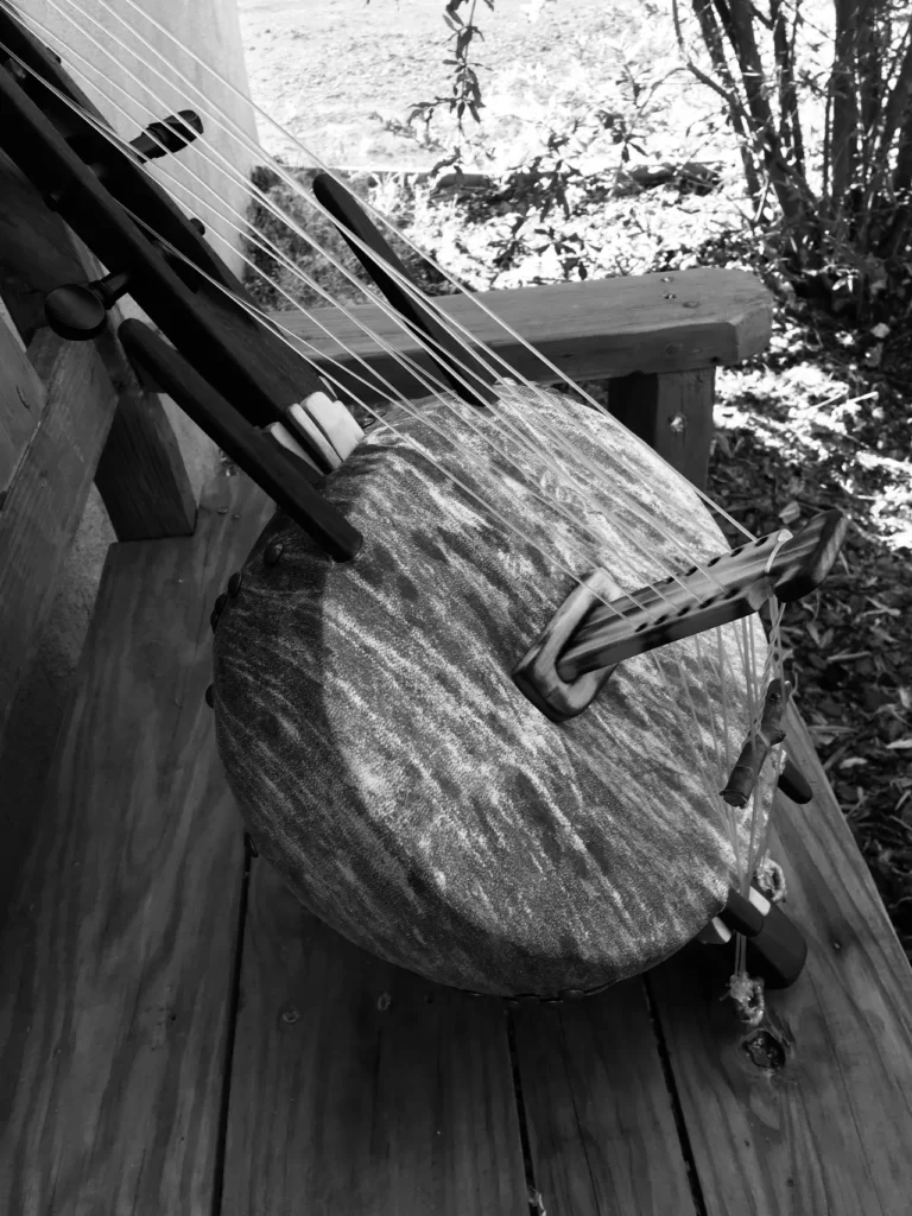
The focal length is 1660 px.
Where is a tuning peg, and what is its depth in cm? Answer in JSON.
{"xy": [84, 305], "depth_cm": 107.7}
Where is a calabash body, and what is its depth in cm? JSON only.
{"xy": [453, 728], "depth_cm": 107.0}
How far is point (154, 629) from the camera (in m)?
1.64
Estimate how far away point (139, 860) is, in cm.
141.9
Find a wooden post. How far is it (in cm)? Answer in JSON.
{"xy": [670, 415], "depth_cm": 163.1}
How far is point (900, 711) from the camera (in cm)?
203.1
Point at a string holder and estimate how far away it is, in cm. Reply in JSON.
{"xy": [758, 746], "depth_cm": 105.4}
